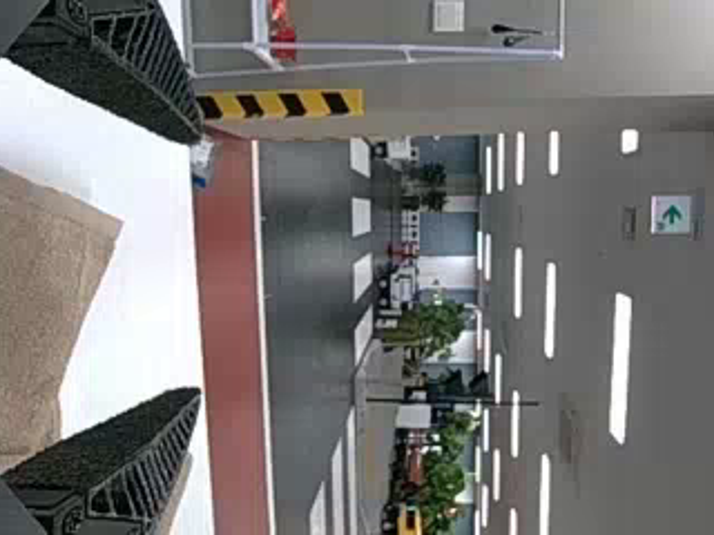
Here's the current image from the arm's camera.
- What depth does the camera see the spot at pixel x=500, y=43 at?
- Maybe 192.5 centimetres.
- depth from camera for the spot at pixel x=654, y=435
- Looks like 328.0 centimetres.
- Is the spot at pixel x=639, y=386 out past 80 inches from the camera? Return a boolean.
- True
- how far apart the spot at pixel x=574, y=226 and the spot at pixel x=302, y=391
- It comes to 343.5 centimetres.
